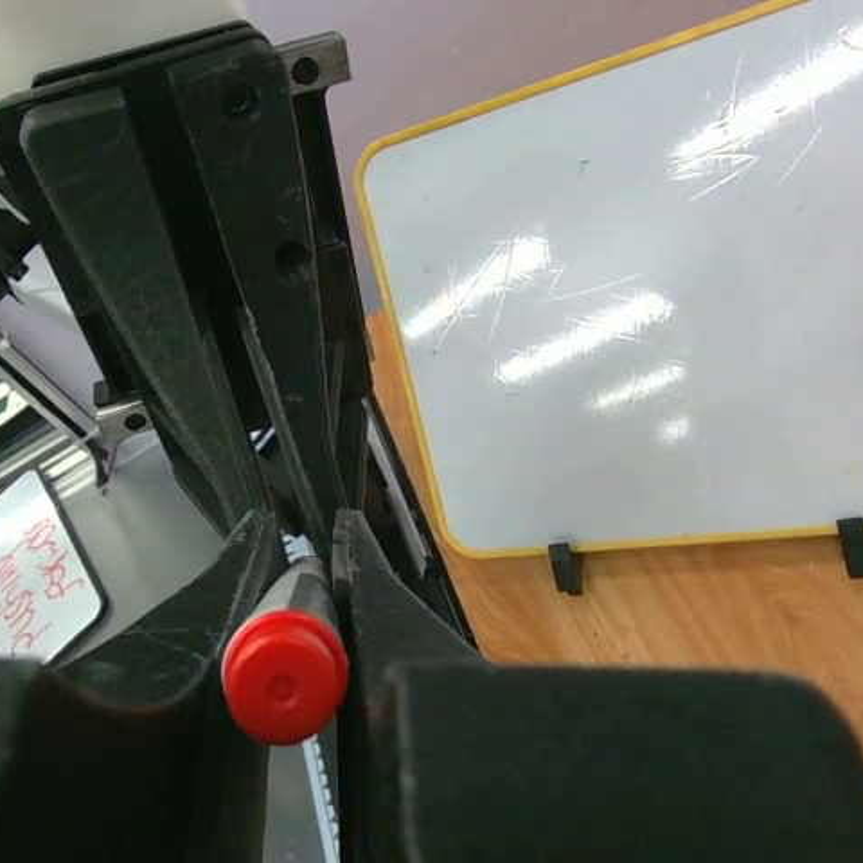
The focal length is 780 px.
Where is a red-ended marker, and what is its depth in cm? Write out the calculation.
Pixel: (286, 655)
Endpoints: (222, 670), (341, 639)
Apparent span = √((341 - 222)² + (670 - 639)²) = 123 px
Physical span ≈ 1.1 cm
Depth = focal length × physical span / apparent span = 780 × 1.1 / 123 = 7.0 cm
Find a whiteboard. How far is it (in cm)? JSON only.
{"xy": [736, 256], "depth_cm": 40.7}
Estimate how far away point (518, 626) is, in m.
0.507
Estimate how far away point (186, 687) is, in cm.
6.7
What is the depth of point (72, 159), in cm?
14.8
